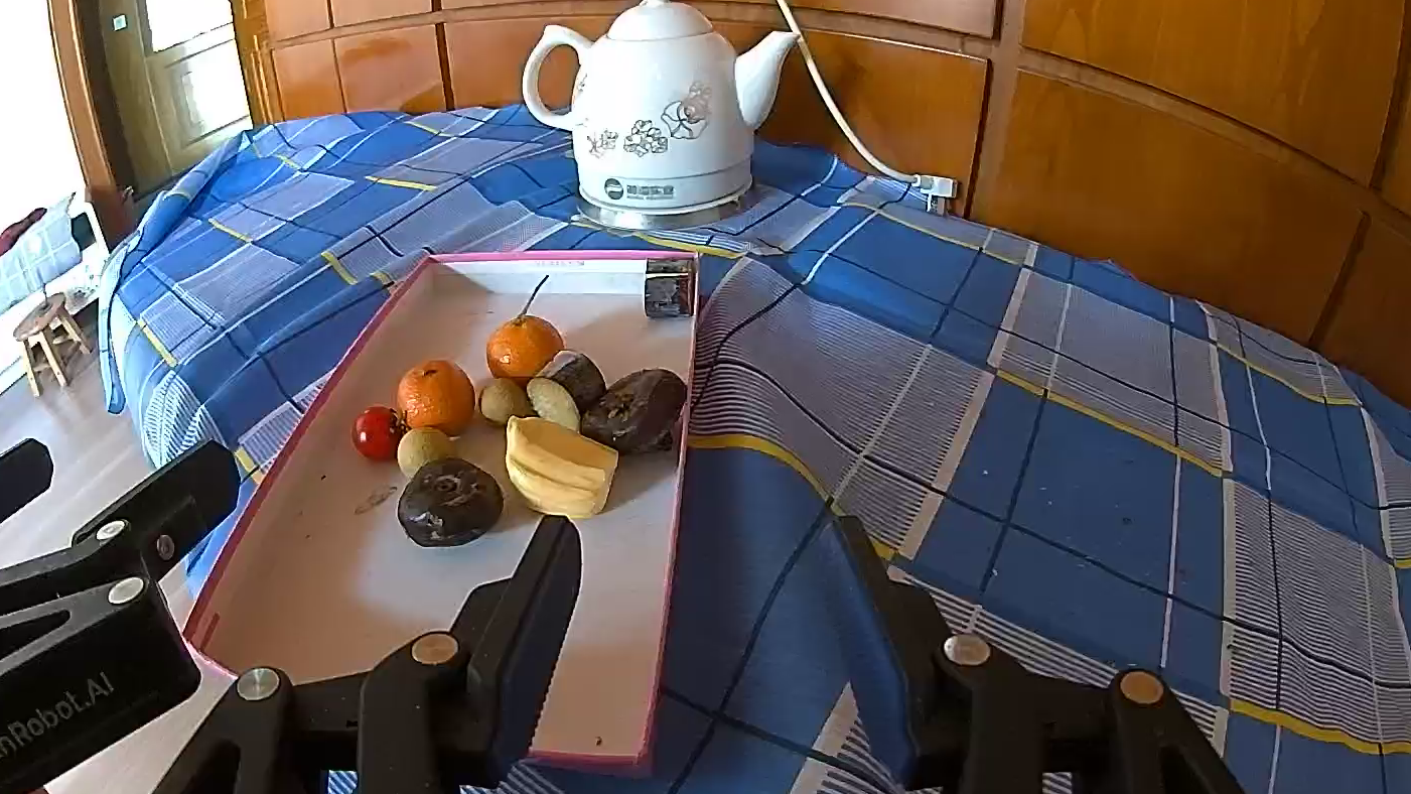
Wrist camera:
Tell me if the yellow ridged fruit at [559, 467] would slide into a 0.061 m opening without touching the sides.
Yes.
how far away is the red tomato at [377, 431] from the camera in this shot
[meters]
0.264 m.
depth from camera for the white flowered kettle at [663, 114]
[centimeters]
42.0 cm.
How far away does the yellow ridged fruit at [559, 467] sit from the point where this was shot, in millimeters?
239 mm.
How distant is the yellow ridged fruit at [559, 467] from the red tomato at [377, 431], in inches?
4.0 in.
